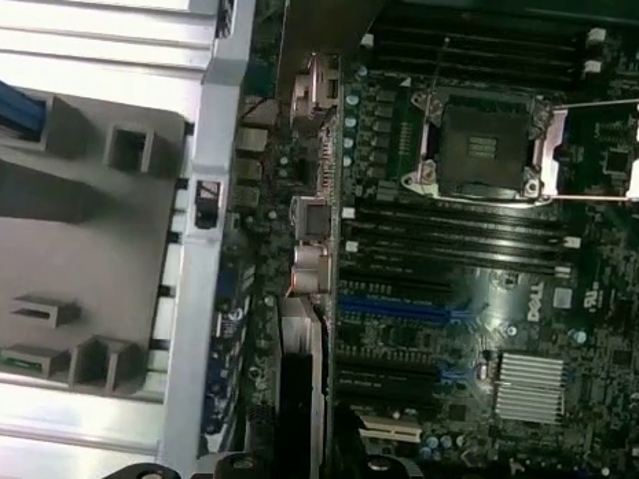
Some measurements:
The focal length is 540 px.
What depth would a depth sensor at the camera report for the point at (623,229)? I need it in centimetres.
38.4cm

Range to the point at (612,405)? I need it in centimetres.
38.3cm

How much distance separates the camera from the point at (153,445)? I need it in centimetres.
38.7cm

